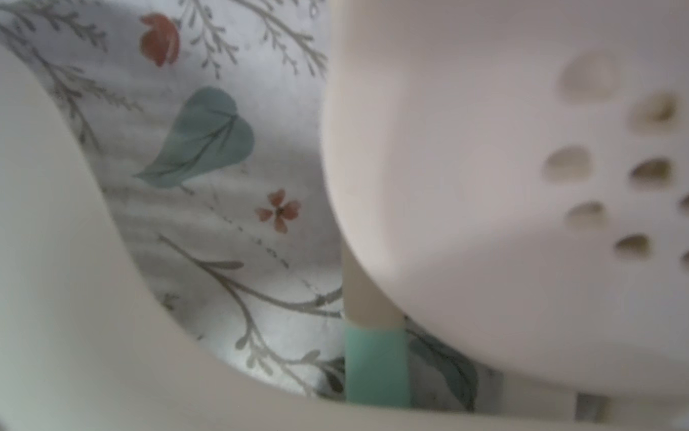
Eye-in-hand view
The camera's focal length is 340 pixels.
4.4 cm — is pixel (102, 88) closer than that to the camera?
Nope.
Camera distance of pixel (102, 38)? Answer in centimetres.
Looks like 10 cm.
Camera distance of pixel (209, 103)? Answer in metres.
The camera is 0.09 m from pixel (209, 103).
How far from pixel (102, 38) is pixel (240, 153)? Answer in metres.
Roughly 0.04 m in a straight line.
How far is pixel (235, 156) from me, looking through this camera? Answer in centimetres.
It's 10 cm away.
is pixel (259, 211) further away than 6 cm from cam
Yep.
